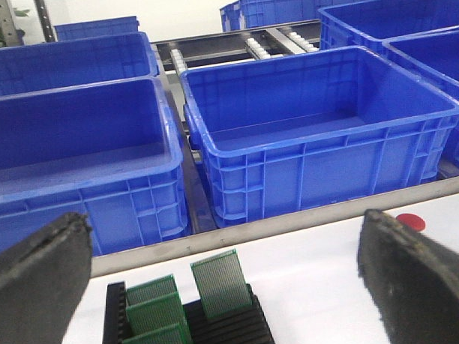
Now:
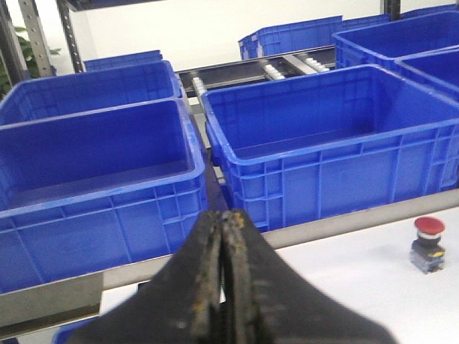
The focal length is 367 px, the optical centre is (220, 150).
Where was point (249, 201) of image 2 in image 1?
[228, 193]
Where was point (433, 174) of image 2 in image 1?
[415, 166]
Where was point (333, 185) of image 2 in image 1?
[315, 177]
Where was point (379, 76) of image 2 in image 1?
[366, 58]
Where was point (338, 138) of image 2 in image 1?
[321, 122]
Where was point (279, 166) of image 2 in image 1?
[261, 158]
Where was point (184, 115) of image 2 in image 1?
[161, 96]
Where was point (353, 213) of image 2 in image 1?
[333, 204]
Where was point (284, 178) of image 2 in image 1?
[266, 171]
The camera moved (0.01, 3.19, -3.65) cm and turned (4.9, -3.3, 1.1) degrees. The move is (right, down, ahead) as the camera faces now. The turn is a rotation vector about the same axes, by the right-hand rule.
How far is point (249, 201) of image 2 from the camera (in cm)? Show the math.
In image 1: (228, 193)
Lens distortion: small
With the camera's turn undone = (228, 193) rotated by (-4.9, 3.3, -1.1) degrees = (251, 225)
Disparity in y = 225 - 201 = 24 px
Pixels from centre = 225 - 150 = 75 px
Depth = (focal length · move down - pixels from centre · move ahead) / disparity = (367 · 3.19 - 75 · (-3.65)) / 24 = (1170.73 - (-273.75)) / 24 = 1444.48 / 24 = 60.2 cm
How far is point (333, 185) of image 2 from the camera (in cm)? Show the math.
In image 1: (315, 177)
Lens distortion: small
With the camera's turn undone = (315, 177) rotated by (-4.9, 3.3, -1.1) degrees = (340, 207)
Disparity in y = 207 - 185 = 22 px
Pixels from centre = 207 - 150 = 57 px
Depth = (focal length · move down - pixels from centre · move ahead) / disparity = (367 · 3.19 - 57 · (-3.65)) / 22 = (1170.73 - (-208.05)) / 22 = 1378.78 / 22 = 62.7 cm
